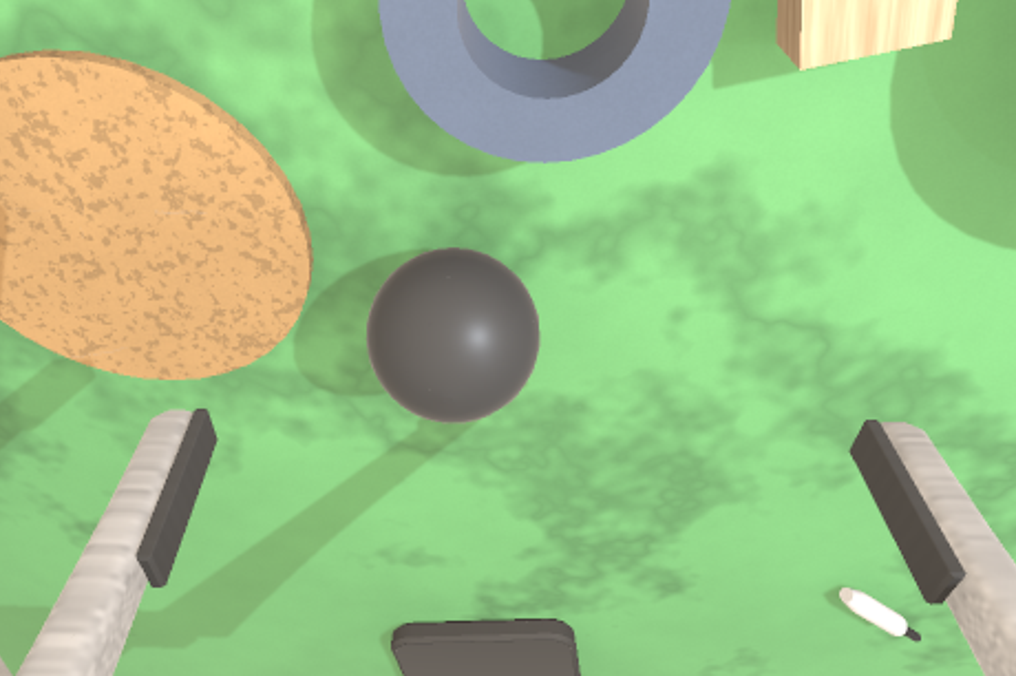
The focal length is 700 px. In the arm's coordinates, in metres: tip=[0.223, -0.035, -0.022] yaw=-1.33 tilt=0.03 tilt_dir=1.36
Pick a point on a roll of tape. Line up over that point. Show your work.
Roll of tape: at (610, 67)
Where the gripper would land: (520, 201)
Offset right in the image ≈ 0.014 m
Offset up in the image ≈ 0.039 m
Image right, in the arm's axes = (cos(yaw), sin(yaw)) = (cos(-1.33), sin(-1.33)) = (0.238, -0.971)
Image up, in the arm's axes = (-sin(yaw), cos(yaw)) = (0.971, 0.238)
Move = offset right × image right + offset up × image up = 0.014 × (0.238, -0.971) + 0.039 × (0.971, 0.238) = (0.041, -0.004) m
Goal = tip + move = (0.223, -0.035) + (0.041, -0.004) = (0.264, -0.039) m
Length of the move = √(0.041² + (-0.004)²) = 0.041 m
Lined up already (within 0.02 m)? 0.041 ≥ 0.02, so no
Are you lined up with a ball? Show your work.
Ball: at (453, 334)
Where the gripper would land: (520, 201)
Offset right in the image ≈ -0.014 m
Offset up in the image ≈ -0.011 m
Image right, in the arm's axes = (cos(yaw), sin(yaw)) = (cos(-1.33), sin(-1.33)) = (0.238, -0.971)
Image up, in the arm's axes = (-sin(yaw), cos(yaw)) = (0.971, 0.238)
Move = offset right × image right + offset up × image up = -0.014 × (0.238, -0.971) + (-0.011) × (0.971, 0.238) = (-0.014, 0.011) m
Goal = tip + move = (0.223, -0.035) + (-0.014, 0.011) = (0.209, -0.024) m
Length of the move = √((-0.014)² + 0.011²) = 0.018 m
Lined up (within 0.02 m)? 0.018 < 0.02, so yes
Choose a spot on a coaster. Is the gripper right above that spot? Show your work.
Coaster: at (111, 215)
Where the gripper would land: (520, 201)
Offset right in the image ≈ -0.097 m
Offset up in the image ≈ -0.005 m
Image right, in the arm's axes = (cos(yaw), sin(yaw)) = (cos(-1.33), sin(-1.33)) = (0.238, -0.971)
Image up, in the arm's axes = (-sin(yaw), cos(yaw)) = (0.971, 0.238)
Move = offset right × image right + offset up × image up = -0.097 × (0.238, -0.971) + (-0.005) × (0.971, 0.238) = (-0.028, 0.093) m
Goal = tip + move = (0.223, -0.035) + (-0.028, 0.093) = (0.195, 0.058) m
Length of the move = √((-0.028)² + 0.093²) = 0.097 m
Lined up (within 0.02 m)? 0.097 ≥ 0.02, so no
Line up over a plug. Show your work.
Plug: at (877, 613)
Where the gripper would land: (520, 201)
Offset right in the image ≈ 0.135 m
Offset up in the image ≈ -0.164 m
Image right, in the arm's axes = (cos(yaw), sin(yaw)) = (cos(-1.33), sin(-1.33)) = (0.238, -0.971)
Image up, in the arm's axes = (-sin(yaw), cos(yaw)) = (0.971, 0.238)
Move = offset right × image right + offset up × image up = 0.135 × (0.238, -0.971) + (-0.164) × (0.971, 0.238) = (-0.127, -0.170) m
Goal = tip + move = (0.223, -0.035) + (-0.127, -0.170) = (0.096, -0.205) m
Length of the move = √((-0.127)² + (-0.170)²) = 0.212 m
Lined up already (within 0.02 m)? 0.212 ≥ 0.02, so no
